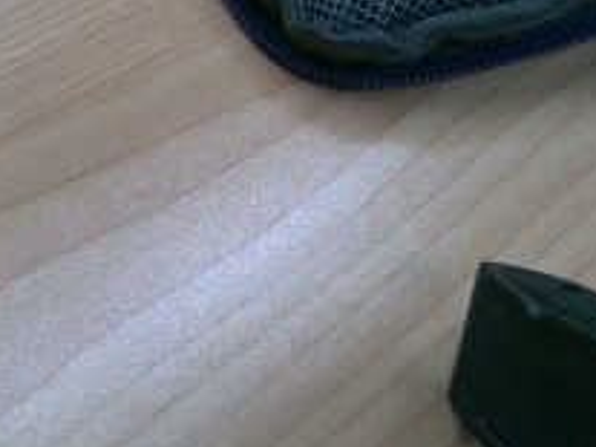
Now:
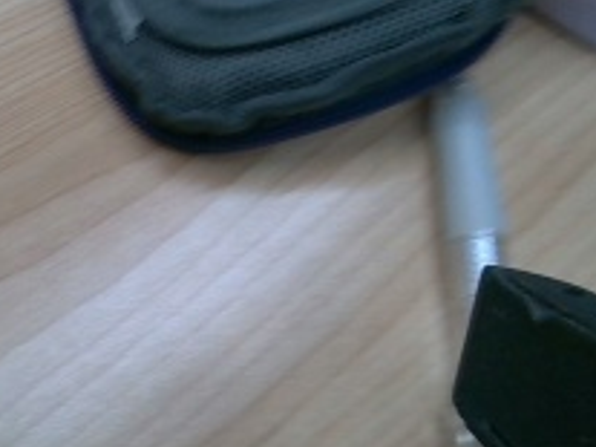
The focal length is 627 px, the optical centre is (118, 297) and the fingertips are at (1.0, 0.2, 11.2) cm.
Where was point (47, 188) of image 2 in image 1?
[162, 124]
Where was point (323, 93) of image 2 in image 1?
[530, 11]
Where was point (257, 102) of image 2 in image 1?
[442, 20]
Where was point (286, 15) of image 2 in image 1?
out of view
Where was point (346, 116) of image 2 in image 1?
[543, 47]
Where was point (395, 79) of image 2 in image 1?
out of view
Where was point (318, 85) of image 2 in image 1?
out of view
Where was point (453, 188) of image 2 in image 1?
out of view
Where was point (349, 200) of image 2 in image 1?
[542, 153]
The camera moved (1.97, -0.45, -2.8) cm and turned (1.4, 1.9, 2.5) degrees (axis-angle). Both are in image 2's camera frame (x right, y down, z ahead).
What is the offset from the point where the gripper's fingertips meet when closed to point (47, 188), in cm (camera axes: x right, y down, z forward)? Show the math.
Match in image 1: (162, 124)
Lens distortion: small
Corrected for the turn = (162, 124) rotated by (-1.4, -1.9, -2.5) degrees = (134, 139)
Parallax in x = 134 − 47 = 87 px
Pixels from centre = 134 − 118 = 16 px
Depth = (focal length × move right − pixels from centre × move ahead) ÷ parallax = (627 × 1.97 − 16 × (-2.8)) ÷ 87 = (1235.19 − (-44.8)) ÷ 87 = 1279.99 ÷ 87 = 14.7 cm
Right of the camera = (x − centre x) × depth ÷ focal length = (47 − 118) × 14.7 ÷ 627 = -1.7 cm
Down from the camera = (y − centre y) × depth ÷ focal length = (188 − 297) × 14.7 ÷ 627 = -2.6 cm
From the fingertips = (right, down, depth) − fingertips = (-1.7, -2.6, 14.7) − (1.0, 0.2, 11.2) = (-2.7, -2.8, 3.5) cm
Between the fingers? no
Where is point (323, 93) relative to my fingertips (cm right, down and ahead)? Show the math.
Match in image 1: (530, 11)
Lens distortion: small
Corrected for the turn = (530, 11) rotated by (-1.4, -1.9, -2.5) degrees = (485, 18)
Parallax in x = 485 − 323 = 162 px
Pixels from centre = 485 − 118 = 367 px
Depth = (focal length × move right − pixels from centre × move ahead) ÷ parallax = (627 × 1.97 − 367 × (-2.8)) ÷ 162 = (1235.19 − (-1027.6)) ÷ 162 = 2262.79 ÷ 162 = 14.0 cm
Right of the camera = (x − centre x) × depth ÷ focal length = (323 − 118) × 14.0 ÷ 627 = 4.6 cm
Down from the camera = (y − centre y) × depth ÷ focal length = (93 − 297) × 14.0 ÷ 627 = -4.6 cm
From the fingertips = (right, down, depth) − fingertips = (4.6, -4.6, 14.0) − (1.0, 0.2, 11.2) = (3.6, -4.8, 2.8) cm
Between the fingers? no
